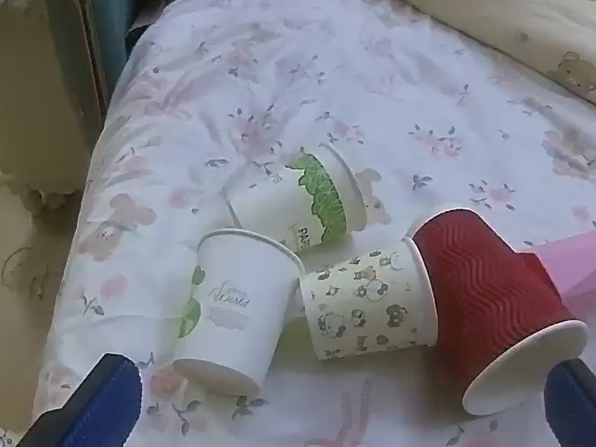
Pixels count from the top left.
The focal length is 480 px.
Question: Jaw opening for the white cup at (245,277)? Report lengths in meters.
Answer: About 0.054 m.

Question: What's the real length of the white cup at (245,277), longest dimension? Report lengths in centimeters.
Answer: I'd say 9.3 cm.

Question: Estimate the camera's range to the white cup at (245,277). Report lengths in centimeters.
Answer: Depth: 26.1 cm.

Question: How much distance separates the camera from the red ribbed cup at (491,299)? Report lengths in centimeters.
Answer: Looks like 25.6 cm.

